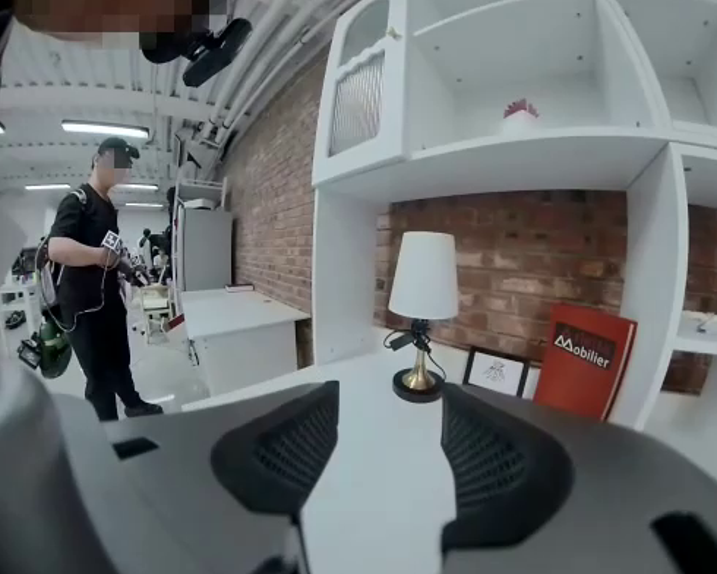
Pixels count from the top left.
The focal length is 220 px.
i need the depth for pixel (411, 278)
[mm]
439 millimeters
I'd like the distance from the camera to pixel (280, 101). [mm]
1525 millimeters
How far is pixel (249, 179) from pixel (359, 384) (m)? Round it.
2.26 meters
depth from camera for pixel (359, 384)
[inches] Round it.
22 inches
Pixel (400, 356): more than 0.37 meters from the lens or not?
yes
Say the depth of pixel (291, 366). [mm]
1232 millimeters
